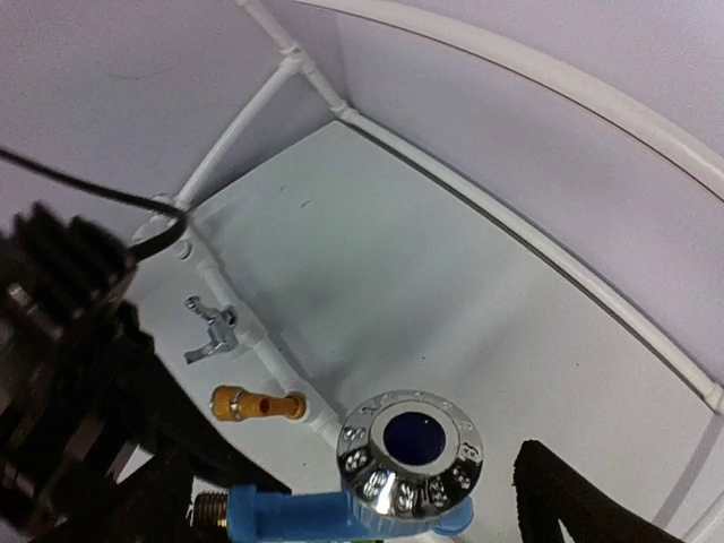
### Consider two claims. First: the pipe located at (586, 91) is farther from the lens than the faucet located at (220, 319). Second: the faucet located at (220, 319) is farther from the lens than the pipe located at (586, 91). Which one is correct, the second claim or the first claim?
The second claim.

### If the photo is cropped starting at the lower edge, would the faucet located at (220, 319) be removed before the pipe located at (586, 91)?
Yes.

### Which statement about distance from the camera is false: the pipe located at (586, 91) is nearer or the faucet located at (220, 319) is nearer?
The faucet is nearer.

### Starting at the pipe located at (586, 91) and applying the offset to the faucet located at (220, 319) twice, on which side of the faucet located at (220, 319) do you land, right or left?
Left.

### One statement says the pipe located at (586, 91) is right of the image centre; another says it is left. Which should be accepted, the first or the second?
The first.

